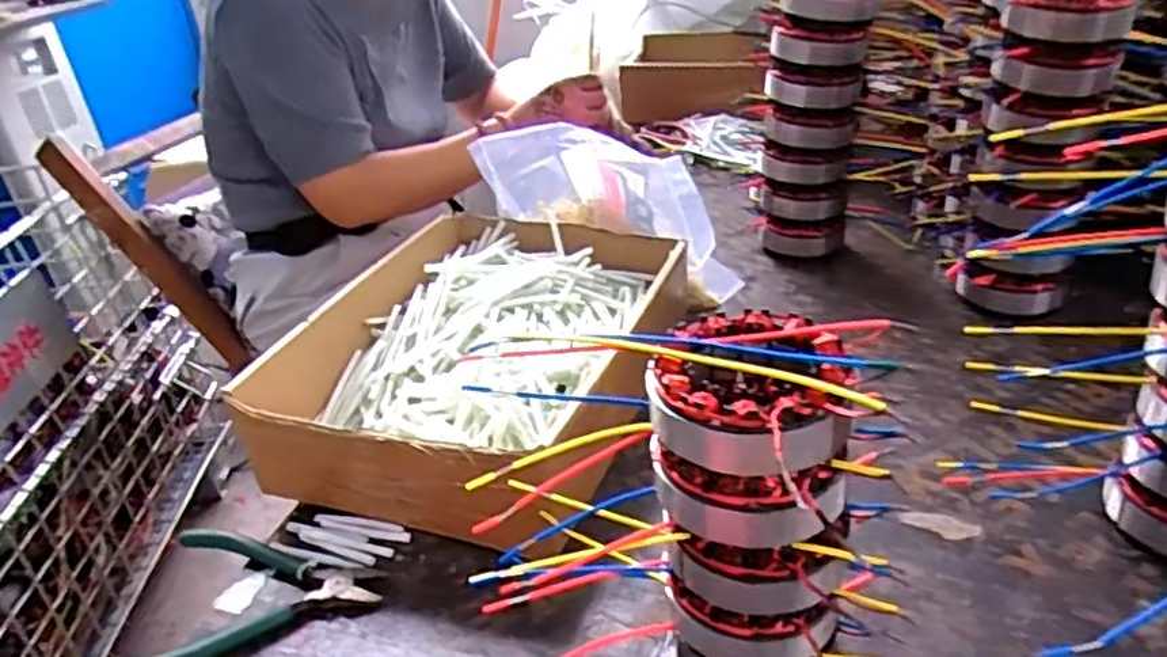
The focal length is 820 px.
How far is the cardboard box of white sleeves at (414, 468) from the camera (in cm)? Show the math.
Endpoints: (223, 392), (640, 392)
Physical size ≈ 33.5 cm
Size in pixels = 640 - 223 = 417 px
Depth = focal length × physical size / size in pixels = 820 × 33.5 / 417 = 65.9 cm
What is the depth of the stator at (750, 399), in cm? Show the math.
Endpoints: (644, 379), (854, 380)
Physical size ≈ 9.1 cm
Size in pixels = √((854 - 644)² + (380 - 379)²) = 210 px
Depth = focal length × physical size / size in pixels = 820 × 9.1 / 210 = 35.5 cm
